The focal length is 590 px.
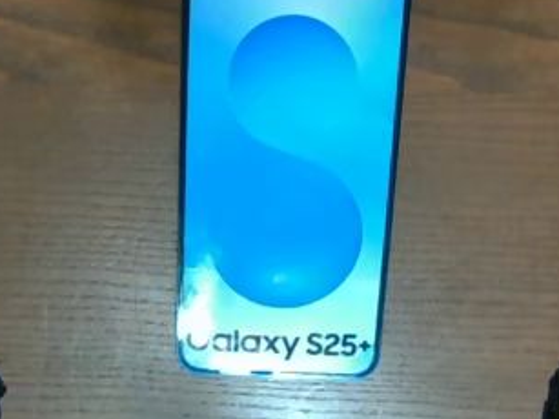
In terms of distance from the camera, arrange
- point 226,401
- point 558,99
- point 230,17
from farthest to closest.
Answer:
point 226,401, point 558,99, point 230,17

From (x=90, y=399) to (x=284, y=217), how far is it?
105mm

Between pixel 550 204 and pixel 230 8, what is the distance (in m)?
0.136

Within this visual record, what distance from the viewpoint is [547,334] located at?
232mm

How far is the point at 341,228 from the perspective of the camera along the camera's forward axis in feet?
0.686

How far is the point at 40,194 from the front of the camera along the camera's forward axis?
21.0cm

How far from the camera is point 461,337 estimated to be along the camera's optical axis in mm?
231

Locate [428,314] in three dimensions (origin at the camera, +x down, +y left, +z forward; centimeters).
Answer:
(4.0, -5.7, 22.8)

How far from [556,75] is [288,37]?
3.84 inches

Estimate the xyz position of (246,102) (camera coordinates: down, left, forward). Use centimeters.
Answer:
(-3.6, 1.1, 19.8)

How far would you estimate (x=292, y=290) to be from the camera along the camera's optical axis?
0.214 m

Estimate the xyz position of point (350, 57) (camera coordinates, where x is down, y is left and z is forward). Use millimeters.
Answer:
(-51, -24, 196)

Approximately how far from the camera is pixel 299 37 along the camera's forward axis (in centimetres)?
19.3

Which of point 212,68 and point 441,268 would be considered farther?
point 441,268

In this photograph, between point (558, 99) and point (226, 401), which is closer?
point (558, 99)

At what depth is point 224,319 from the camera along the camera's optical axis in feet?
0.707

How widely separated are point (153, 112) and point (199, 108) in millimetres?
19

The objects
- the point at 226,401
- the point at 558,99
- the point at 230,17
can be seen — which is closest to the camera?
the point at 230,17

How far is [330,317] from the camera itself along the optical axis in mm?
217

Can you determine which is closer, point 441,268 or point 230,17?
point 230,17

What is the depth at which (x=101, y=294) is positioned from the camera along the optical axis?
220 mm

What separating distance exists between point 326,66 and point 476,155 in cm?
6.5

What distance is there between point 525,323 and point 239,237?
0.116 metres
